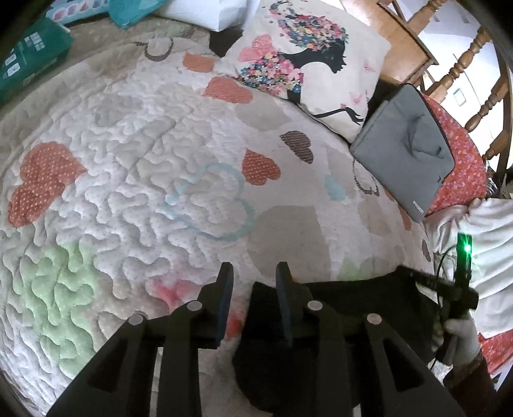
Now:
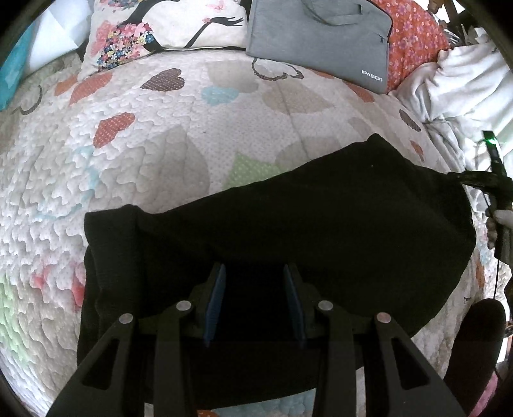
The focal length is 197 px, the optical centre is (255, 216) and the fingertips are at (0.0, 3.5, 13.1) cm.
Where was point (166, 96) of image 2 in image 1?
[301, 165]
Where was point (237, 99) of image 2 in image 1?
[345, 201]
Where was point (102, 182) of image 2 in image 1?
[259, 227]
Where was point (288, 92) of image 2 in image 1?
[372, 211]
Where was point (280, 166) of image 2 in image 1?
[361, 273]
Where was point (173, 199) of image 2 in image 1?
[310, 272]
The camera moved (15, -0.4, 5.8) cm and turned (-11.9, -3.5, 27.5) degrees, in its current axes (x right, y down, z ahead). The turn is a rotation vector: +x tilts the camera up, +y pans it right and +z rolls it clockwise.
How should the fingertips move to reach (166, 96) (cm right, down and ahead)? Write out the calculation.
Same point in image 1: (301, 165)
Lens distortion: too large to triangulate
Estimated depth ≈ 20.9 cm
Right of the camera ≈ -11.9 cm
Down from the camera ≈ -16.1 cm
From the fingertips = (right, down, depth) - fingertips = (-11.9, -16.1, 20.9) - (0.0, 3.5, 13.1) = (-11.9, -19.6, 7.8) cm
Between the fingers? no
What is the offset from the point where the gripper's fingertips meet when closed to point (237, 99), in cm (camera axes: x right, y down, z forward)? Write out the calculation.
Same point in image 1: (345, 201)
Lens distortion: too large to triangulate
Estimated depth ≈ 22.4 cm
Right of the camera ≈ -2.3 cm
Down from the camera ≈ -15.2 cm
From the fingertips = (right, down, depth) - fingertips = (-2.3, -15.2, 22.4) - (0.0, 3.5, 13.1) = (-2.3, -18.7, 9.3) cm
Between the fingers? no
